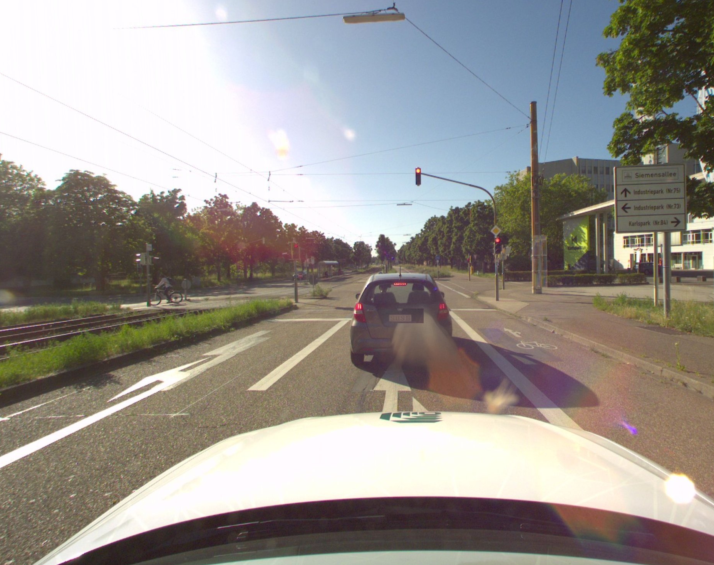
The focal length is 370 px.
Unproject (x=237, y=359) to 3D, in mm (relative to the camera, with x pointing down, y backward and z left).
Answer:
(1347, -7103, 2071)

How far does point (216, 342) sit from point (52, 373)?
321cm

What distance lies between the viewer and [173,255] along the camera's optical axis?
47.9 meters

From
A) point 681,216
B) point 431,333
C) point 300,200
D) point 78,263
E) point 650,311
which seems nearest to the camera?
point 431,333

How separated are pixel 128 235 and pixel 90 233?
10.8 ft

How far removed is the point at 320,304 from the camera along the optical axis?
18291 millimetres

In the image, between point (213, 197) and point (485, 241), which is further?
point (213, 197)

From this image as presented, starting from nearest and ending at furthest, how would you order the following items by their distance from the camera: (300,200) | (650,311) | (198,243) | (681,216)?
(681,216) < (650,311) < (300,200) < (198,243)

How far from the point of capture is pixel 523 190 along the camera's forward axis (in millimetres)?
49978

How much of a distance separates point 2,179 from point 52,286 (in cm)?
1348

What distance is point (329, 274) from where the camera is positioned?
71.4 meters

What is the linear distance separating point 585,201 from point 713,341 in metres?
53.5

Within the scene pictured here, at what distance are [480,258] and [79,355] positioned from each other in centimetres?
5071

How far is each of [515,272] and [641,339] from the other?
120ft

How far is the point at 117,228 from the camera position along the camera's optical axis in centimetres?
4144

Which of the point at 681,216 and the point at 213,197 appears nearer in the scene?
the point at 681,216

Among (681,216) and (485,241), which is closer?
(681,216)

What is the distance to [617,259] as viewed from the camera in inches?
2856

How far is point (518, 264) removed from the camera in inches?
1835

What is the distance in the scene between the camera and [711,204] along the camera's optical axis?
10211 mm

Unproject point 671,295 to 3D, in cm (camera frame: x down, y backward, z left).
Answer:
(75, -1822, -1709)

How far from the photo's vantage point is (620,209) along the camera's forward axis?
9.18 m

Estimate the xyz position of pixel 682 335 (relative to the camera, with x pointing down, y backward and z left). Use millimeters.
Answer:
(1141, -7219, -7021)
